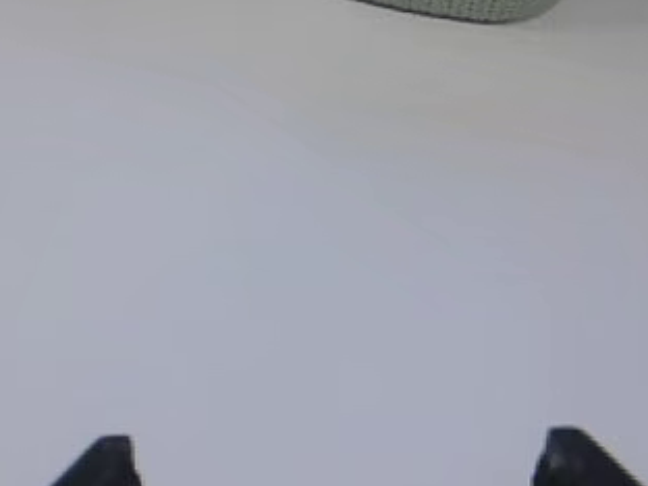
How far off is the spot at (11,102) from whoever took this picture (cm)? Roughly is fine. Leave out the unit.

46

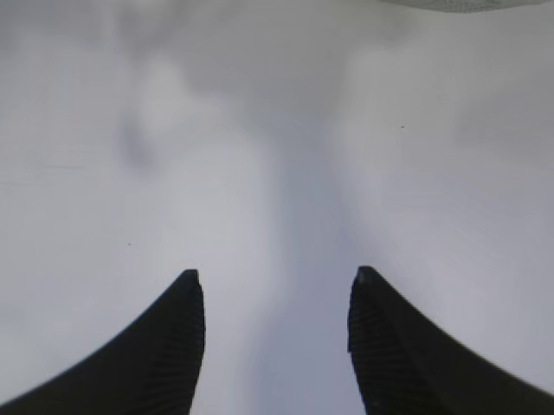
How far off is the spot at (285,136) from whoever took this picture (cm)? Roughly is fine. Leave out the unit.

28

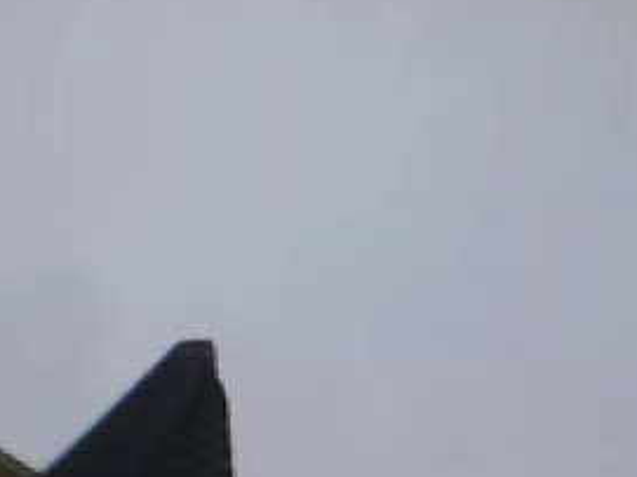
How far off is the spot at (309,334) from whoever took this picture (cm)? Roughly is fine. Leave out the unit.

37

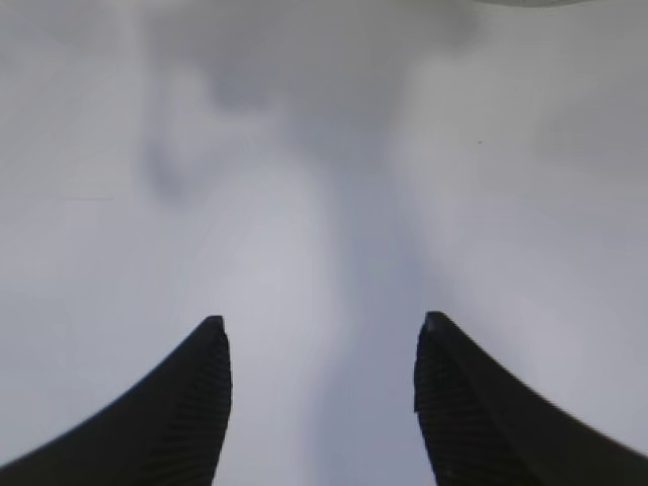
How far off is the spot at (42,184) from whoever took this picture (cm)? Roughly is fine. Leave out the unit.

27

